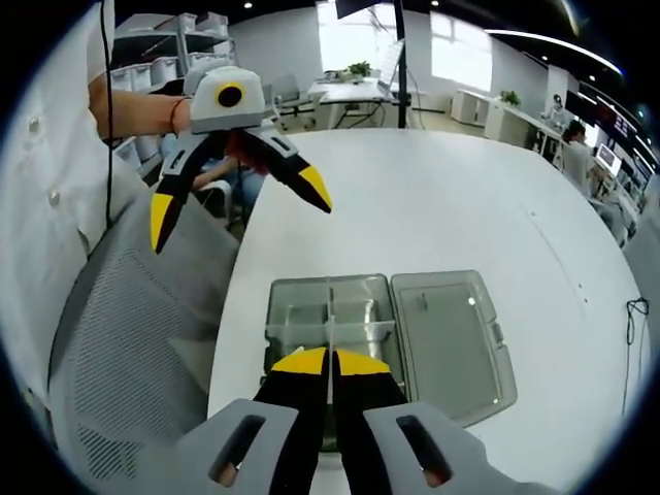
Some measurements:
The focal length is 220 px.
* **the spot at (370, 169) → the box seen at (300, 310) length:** 34.5 cm.
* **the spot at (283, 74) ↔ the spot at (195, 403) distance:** 404.6 cm.
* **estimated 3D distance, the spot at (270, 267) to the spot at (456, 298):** 23.6 cm.
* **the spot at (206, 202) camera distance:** 98.9 cm.
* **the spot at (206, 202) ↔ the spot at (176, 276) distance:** 93.6 cm.
